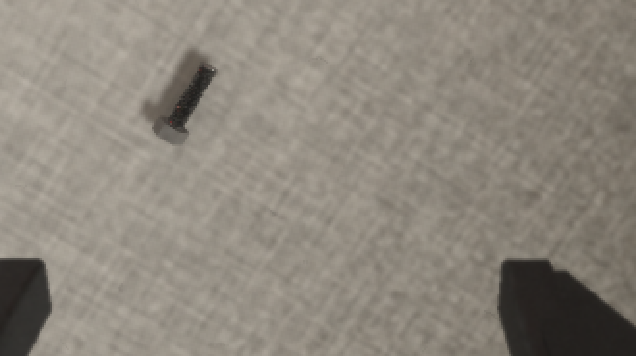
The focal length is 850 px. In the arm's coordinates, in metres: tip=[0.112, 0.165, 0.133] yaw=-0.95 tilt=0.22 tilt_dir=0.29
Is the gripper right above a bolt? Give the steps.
Bolt: at (185, 106)
Going straight down, the gripper lands at: (280, 116)
Error right in the image ≈ -0.024 m
Error up in the image ≈ 0.004 m
Image right, in the arm's axes = (cos(yaw), sin(yaw)) = (cos(-0.95), sin(-0.95)) = (0.582, -0.813)
Image up, in the arm's axes = (-sin(yaw), cos(yaw)) = (0.813, 0.582)
Move = error right · image right + error up · image up = -0.024 · (0.582, -0.813) + 0.004 · (0.813, 0.582) = (-0.011, 0.022) m
Target = tip + move = (0.112, 0.165) + (-0.011, 0.022) = (0.101, 0.187) m
Distance to move = √((-0.011)² + 0.022²) = 0.025 m
Lined up (within 0.02 m)? 0.025 ≥ 0.02, so no
